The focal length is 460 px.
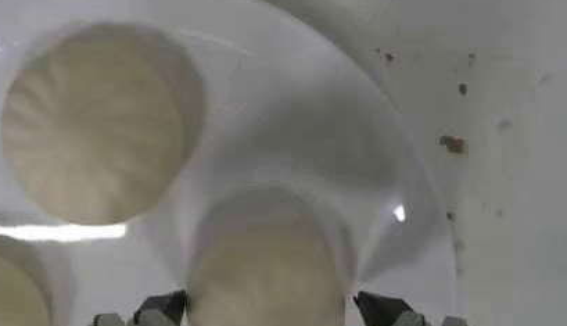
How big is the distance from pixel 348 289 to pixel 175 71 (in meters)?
0.142

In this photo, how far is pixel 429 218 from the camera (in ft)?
0.764

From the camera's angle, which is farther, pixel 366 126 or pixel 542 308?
pixel 542 308

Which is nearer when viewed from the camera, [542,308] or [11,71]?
[11,71]

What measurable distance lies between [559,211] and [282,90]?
0.168 metres

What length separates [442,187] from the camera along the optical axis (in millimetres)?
246

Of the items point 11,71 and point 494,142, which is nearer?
point 11,71

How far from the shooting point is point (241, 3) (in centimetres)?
20.4

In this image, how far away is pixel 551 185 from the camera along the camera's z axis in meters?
0.255

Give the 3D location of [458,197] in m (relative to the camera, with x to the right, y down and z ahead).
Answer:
(0.093, 0.019, 0.248)

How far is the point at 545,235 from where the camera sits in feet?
0.842

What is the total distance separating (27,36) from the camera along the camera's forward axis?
19.8cm

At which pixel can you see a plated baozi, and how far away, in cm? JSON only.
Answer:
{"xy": [268, 276], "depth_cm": 22.4}

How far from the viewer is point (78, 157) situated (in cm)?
19.0

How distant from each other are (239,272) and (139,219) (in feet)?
0.185

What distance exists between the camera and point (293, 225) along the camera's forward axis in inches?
9.25

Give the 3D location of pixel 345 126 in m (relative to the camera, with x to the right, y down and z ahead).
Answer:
(0.030, -0.017, 0.224)

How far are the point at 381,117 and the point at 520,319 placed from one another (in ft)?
0.469
